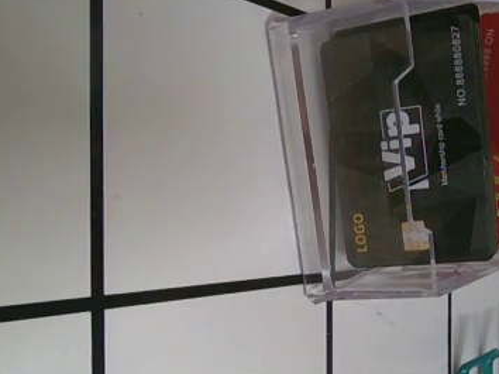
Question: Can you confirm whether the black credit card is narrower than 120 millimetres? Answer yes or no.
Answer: Yes

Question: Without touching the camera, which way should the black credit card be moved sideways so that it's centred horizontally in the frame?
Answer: Left

